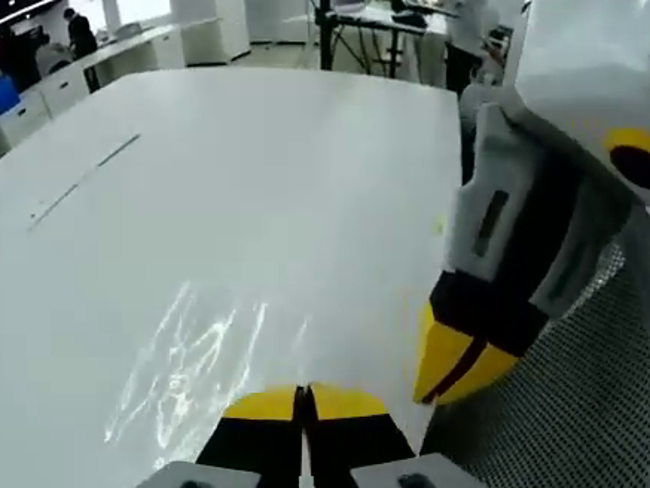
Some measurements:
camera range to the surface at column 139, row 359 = 223 mm
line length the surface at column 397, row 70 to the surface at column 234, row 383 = 2213 mm
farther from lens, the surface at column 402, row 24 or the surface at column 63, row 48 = the surface at column 63, row 48
